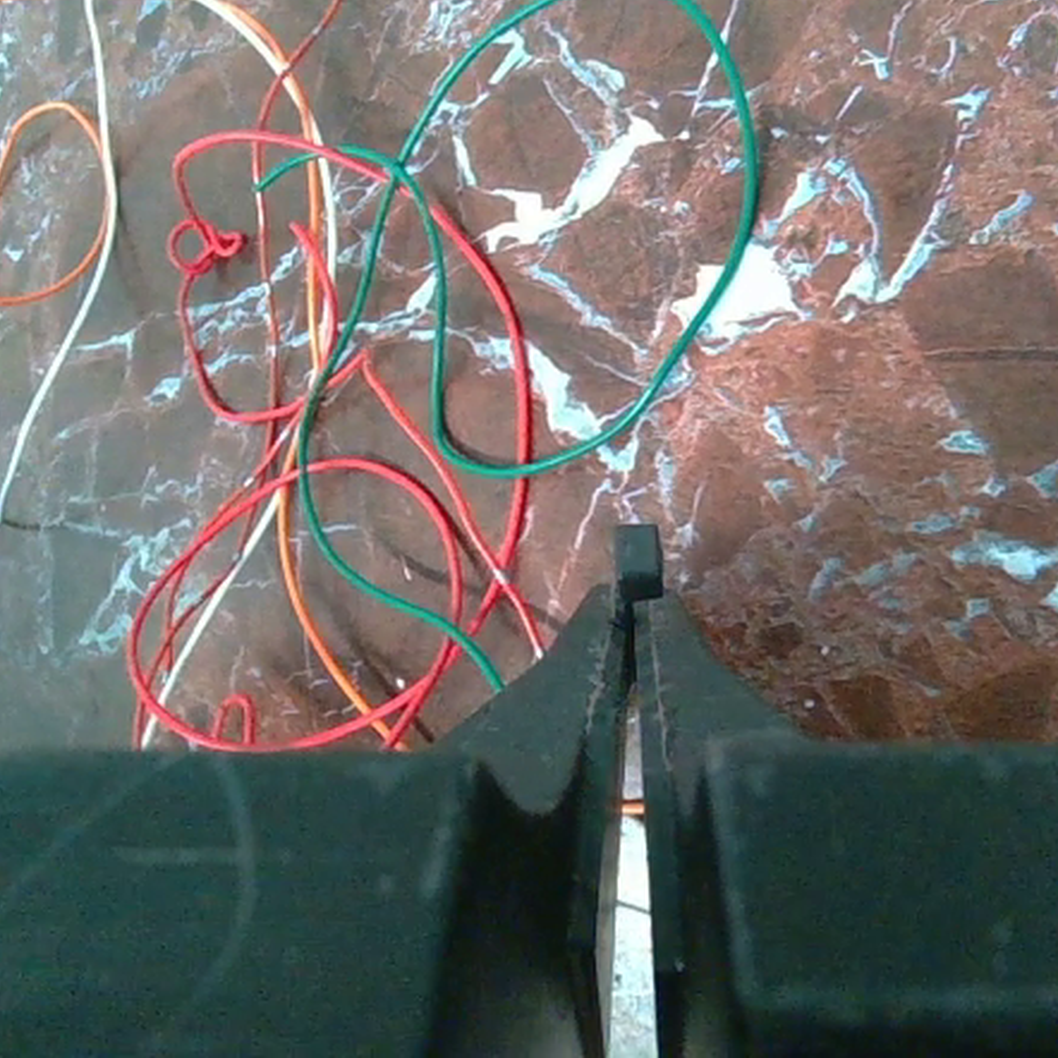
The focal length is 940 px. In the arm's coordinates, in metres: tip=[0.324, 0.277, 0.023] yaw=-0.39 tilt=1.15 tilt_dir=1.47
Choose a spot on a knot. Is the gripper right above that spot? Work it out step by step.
Knot: at (221, 245)
Going straight down, the gripper lands at: (646, 608)
Offset right in the picture ≈ -0.126 m
Offset up in the picture ≈ 0.097 m
Picture right, in the arm's axes = (cos(yaw), sin(yaw)) = (cos(-0.39), sin(-0.39)) = (0.925, -0.380)
Picture up, in the arm's axes = (-sin(yaw), cos(yaw)) = (0.380, 0.925)
Move = offset right * picture right + offset up * picture up = -0.126 * (0.925, -0.380) + 0.097 * (0.380, 0.925) = (-0.080, 0.138) m
Target = tip + move = (0.324, 0.277) + (-0.080, 0.138) = (0.244, 0.415) m
Distance to move = sqrt((-0.080)^2 + 0.138^2) = 0.160 m
Lined up (within 0.02 m)? 0.160 >= 0.02, so no
